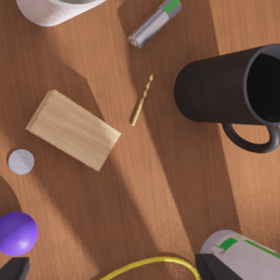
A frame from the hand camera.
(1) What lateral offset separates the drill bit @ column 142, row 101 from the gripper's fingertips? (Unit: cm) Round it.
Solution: It's 3 cm to the right.
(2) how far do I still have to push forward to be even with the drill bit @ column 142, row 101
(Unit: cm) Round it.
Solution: 23 cm forward.
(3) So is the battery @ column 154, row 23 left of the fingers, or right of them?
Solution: For the battery @ column 154, row 23, it's right.
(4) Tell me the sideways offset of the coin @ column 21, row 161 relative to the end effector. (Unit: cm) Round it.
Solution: 9 cm to the left to line up with the coin @ column 21, row 161.
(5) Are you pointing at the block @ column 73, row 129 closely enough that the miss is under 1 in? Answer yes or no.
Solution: No.
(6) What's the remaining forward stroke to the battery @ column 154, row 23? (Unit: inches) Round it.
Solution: I'd say 9 in.
